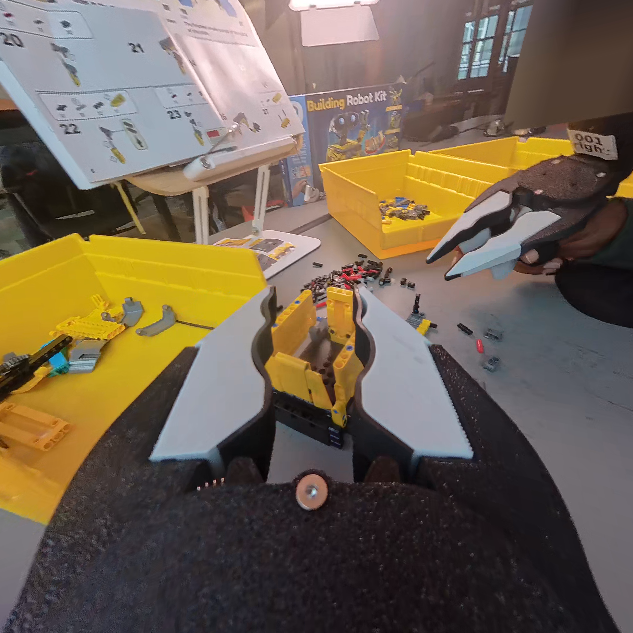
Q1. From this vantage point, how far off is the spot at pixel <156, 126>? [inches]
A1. Approximately 10.7 in.

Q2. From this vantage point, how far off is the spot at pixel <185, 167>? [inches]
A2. Approximately 11.9 in.

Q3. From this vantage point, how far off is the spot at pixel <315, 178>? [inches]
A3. Approximately 27.4 in.

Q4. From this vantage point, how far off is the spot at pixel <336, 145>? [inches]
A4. Approximately 26.3 in.

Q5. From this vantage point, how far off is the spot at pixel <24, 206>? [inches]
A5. Approximately 68.0 in.

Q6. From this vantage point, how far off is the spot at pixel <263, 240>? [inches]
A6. Approximately 20.3 in.

